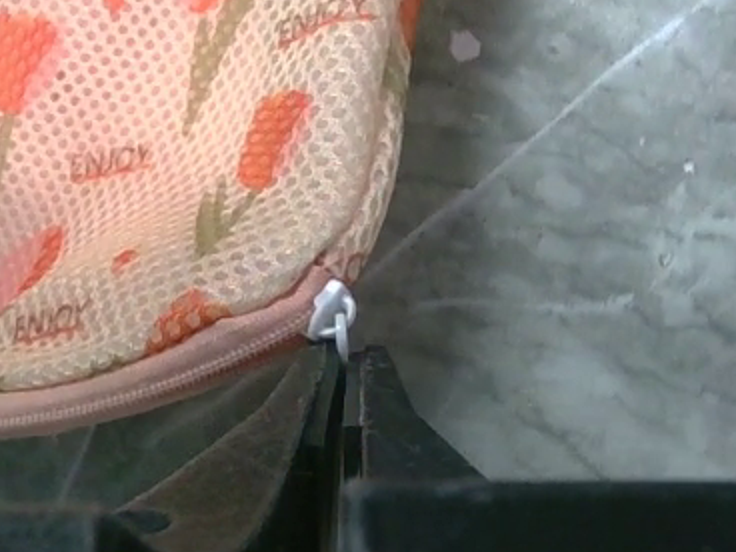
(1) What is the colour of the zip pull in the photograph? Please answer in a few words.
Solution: White
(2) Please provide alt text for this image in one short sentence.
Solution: A robotic gripper positioned at the zip of a floral mesh item on a grey, marble-patterned surface.
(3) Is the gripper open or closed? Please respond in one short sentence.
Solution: The gripper is closed, or very nearly so, with its finger tips close together.
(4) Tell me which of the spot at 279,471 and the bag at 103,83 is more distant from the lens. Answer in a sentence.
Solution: Between the bag at 103,83 and the spot at 279,471, the one that lies farther from the camera is the bag at 103,83.
